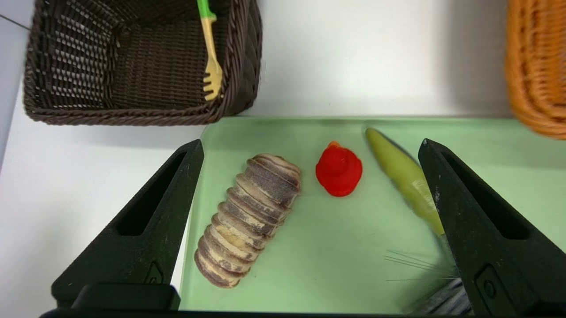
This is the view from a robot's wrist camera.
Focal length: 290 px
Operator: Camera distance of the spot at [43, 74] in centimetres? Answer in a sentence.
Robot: The depth is 35.8 cm.
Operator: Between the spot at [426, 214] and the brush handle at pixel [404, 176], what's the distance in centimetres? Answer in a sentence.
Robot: I get 3.8 cm.
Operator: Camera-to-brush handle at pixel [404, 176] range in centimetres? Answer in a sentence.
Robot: Its depth is about 26.2 cm.
